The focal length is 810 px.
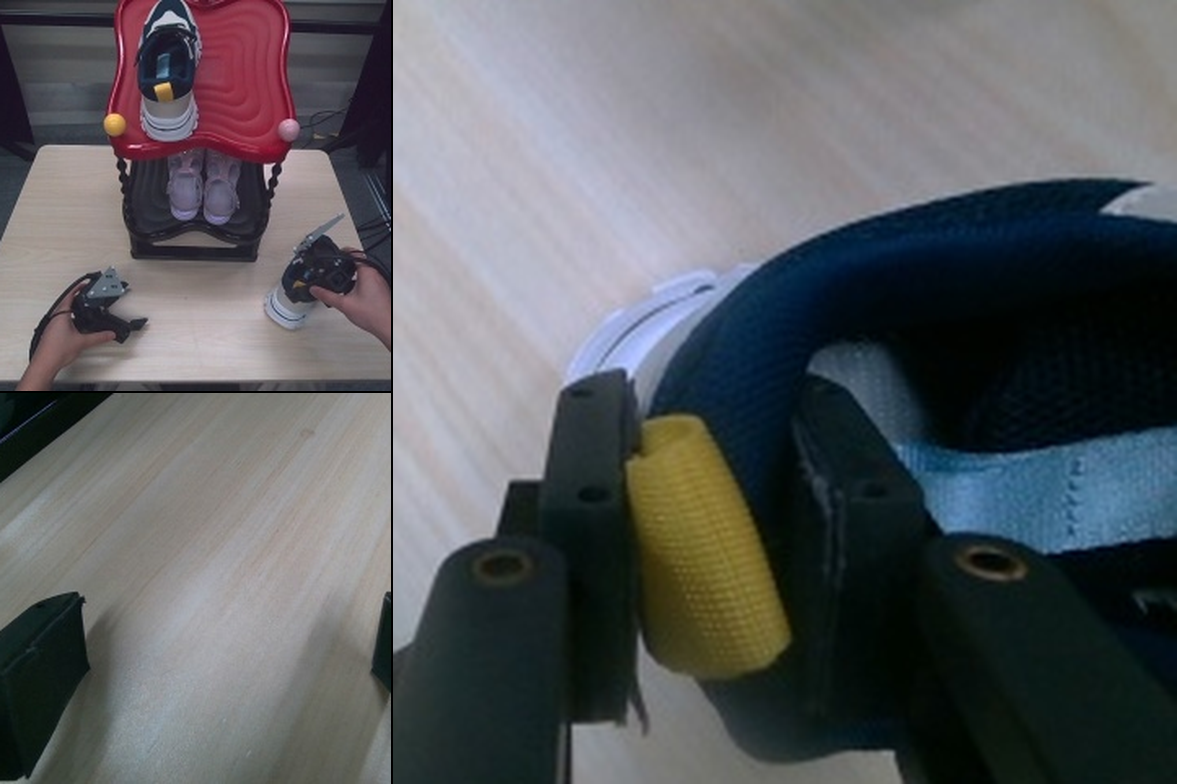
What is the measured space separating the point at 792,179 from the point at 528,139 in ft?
0.204

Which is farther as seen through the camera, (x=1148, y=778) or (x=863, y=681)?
(x=863, y=681)

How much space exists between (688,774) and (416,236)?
5.42 inches

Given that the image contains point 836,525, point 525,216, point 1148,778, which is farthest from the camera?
point 525,216

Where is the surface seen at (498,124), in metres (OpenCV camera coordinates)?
(-0.067, -0.064, 0.182)

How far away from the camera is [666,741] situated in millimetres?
174

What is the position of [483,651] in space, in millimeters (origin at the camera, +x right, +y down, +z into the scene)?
(-22, 20, 58)

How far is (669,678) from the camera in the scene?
174mm

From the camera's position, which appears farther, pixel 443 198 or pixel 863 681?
pixel 443 198

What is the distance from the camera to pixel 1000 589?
0.237 ft

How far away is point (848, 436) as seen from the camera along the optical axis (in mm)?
90

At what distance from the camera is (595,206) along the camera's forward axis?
0.595ft

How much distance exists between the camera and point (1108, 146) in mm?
185

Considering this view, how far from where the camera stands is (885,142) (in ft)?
0.602

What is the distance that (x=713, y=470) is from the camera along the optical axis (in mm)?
84

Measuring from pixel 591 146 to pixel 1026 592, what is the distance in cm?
14.7

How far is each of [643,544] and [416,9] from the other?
0.168 meters

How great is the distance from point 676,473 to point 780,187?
114 millimetres

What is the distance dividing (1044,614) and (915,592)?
1.2cm

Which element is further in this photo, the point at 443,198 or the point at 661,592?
the point at 443,198

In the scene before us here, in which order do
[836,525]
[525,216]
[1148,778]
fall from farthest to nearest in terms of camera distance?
[525,216]
[836,525]
[1148,778]

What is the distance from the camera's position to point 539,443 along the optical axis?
17.7 centimetres

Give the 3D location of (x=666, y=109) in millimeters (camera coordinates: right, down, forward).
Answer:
(-27, -65, 183)
